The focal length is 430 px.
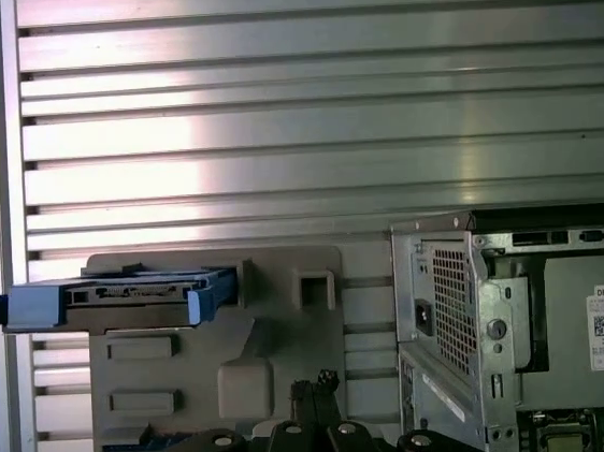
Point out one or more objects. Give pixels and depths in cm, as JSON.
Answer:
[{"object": "disk", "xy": [116, 294], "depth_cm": 21.3}]

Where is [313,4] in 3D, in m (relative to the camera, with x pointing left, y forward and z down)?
(-0.010, 0.375, -0.194)

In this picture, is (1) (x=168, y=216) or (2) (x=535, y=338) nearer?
(2) (x=535, y=338)

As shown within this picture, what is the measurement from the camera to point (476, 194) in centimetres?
37.4

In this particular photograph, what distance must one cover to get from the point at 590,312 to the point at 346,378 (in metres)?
0.205

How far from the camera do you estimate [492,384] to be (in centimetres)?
20.0

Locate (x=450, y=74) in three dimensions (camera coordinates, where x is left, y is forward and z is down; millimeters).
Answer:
(-130, 378, -132)

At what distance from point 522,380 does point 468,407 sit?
0.030 metres

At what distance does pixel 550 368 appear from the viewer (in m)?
0.214

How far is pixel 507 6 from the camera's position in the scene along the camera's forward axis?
37.9 cm

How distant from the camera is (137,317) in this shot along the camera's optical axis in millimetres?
211

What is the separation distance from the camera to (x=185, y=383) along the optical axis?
1.151ft

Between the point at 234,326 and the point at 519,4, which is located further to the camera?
the point at 519,4

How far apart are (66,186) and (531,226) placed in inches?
14.04

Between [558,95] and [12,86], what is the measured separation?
481 mm

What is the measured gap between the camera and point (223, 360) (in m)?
0.354

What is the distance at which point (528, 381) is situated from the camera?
0.213 meters

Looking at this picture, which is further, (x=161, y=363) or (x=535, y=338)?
(x=161, y=363)
